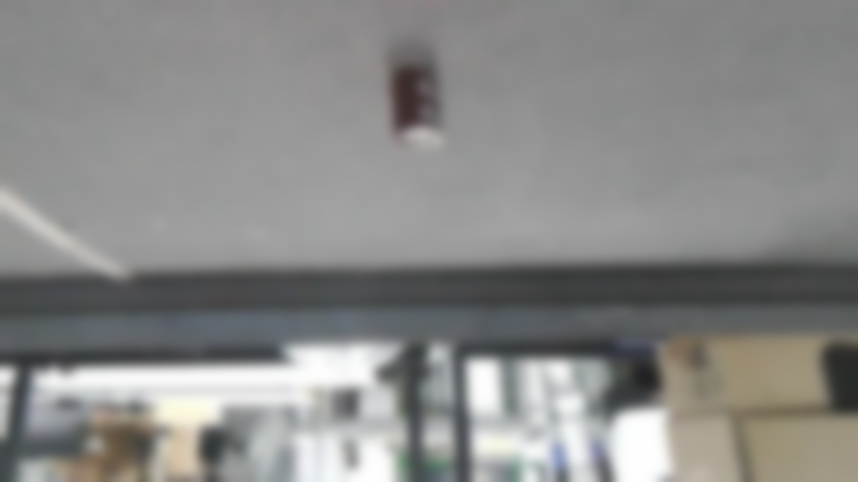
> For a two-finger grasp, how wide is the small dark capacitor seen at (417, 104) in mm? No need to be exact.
28 millimetres
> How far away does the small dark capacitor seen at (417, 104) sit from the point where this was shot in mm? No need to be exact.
439 millimetres
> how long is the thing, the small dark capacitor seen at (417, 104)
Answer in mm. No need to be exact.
49 millimetres
